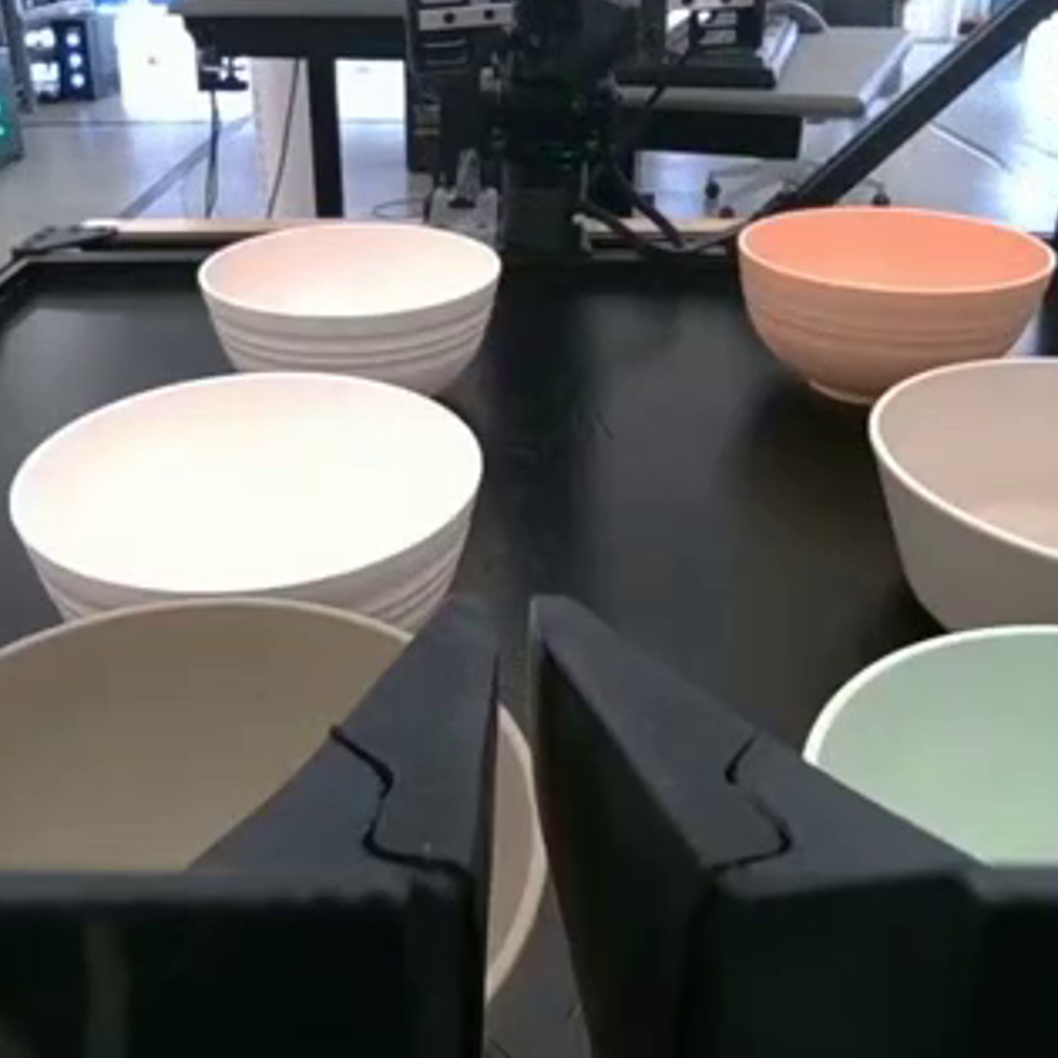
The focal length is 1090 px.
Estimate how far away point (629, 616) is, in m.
0.410
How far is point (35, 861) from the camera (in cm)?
27.0
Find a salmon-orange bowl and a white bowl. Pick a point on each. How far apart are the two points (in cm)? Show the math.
Salmon-orange bowl: pixel (854, 303), depth ≈ 49.8 cm
White bowl: pixel (256, 485), depth ≈ 41.4 cm
Offset across the image ≈ 27.5 cm
Depth offset = 49.8 - 41.4 = 8.4 cm
Straight-line distance = √(offset across the image² + depth offset²) = √(27.5² + 8.4²) = 28.8 cm
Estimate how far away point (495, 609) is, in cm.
41.4
